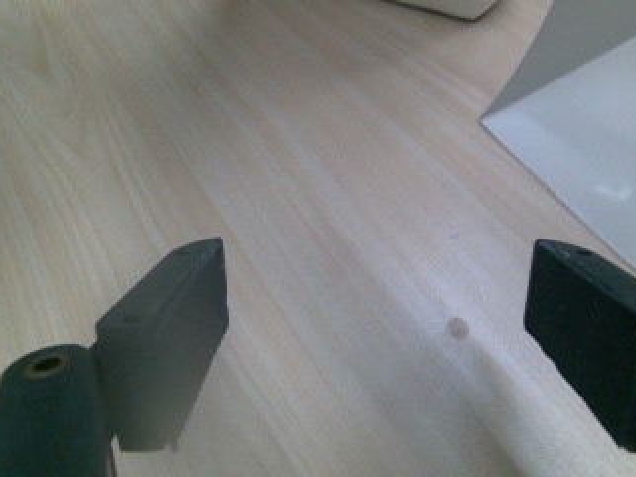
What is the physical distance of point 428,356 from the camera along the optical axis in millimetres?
133

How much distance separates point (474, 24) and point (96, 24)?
0.213 m

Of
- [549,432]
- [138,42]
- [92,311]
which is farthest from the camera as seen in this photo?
[138,42]

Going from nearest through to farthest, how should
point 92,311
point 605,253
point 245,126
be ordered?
point 605,253, point 92,311, point 245,126

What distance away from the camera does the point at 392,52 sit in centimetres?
20.4

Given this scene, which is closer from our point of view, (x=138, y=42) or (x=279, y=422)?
(x=279, y=422)

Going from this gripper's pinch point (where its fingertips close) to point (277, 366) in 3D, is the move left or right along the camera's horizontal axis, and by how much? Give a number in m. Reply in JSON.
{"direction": "left", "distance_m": 0.027}

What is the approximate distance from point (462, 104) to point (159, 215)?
0.440ft

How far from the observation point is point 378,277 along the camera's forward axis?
0.488ft

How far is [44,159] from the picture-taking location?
208 mm

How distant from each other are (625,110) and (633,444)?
5.70 inches

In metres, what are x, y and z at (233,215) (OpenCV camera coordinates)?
(-0.033, -0.009, 0.173)

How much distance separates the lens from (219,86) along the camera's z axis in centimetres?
21.3

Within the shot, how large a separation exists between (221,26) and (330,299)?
173mm

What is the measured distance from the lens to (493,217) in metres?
0.152

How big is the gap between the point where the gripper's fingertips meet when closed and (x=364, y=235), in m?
0.047

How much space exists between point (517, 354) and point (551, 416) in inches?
0.74

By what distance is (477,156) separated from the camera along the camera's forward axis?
16.7 cm

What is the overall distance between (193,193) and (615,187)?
16.1 cm

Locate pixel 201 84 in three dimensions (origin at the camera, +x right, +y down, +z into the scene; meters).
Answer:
(-0.057, -0.076, 0.216)

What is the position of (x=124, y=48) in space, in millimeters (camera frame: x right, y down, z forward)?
(-106, -104, 242)

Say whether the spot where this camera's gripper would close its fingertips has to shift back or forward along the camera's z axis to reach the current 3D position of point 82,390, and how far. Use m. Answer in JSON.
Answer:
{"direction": "back", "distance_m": 0.055}

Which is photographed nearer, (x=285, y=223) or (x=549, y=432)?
(x=549, y=432)

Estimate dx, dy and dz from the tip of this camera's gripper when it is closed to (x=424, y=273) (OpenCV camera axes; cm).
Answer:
(2.2, 0.6, 3.5)

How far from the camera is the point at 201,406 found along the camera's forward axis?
138mm

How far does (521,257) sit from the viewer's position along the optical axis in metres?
0.143

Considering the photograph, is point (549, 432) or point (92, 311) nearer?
point (549, 432)
